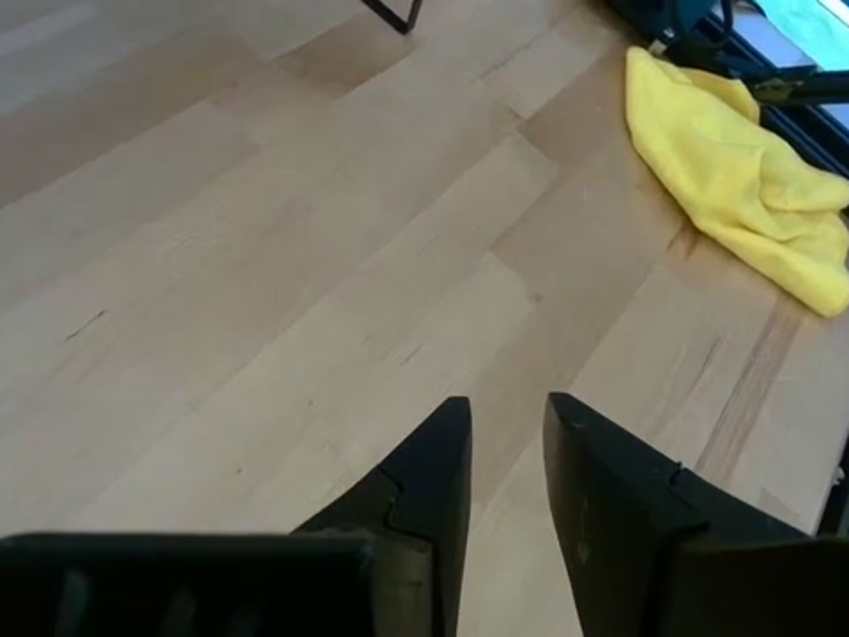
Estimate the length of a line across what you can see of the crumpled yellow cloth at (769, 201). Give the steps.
Physical size: about 25.3 cm
Edge pixels: (626, 69), (848, 274)
Size in pixels = sqrt((848 - 626)^2 + (274 - 69)^2) = 302 px
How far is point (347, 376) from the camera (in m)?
0.312
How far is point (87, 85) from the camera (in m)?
0.330
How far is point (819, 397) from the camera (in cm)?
42.7
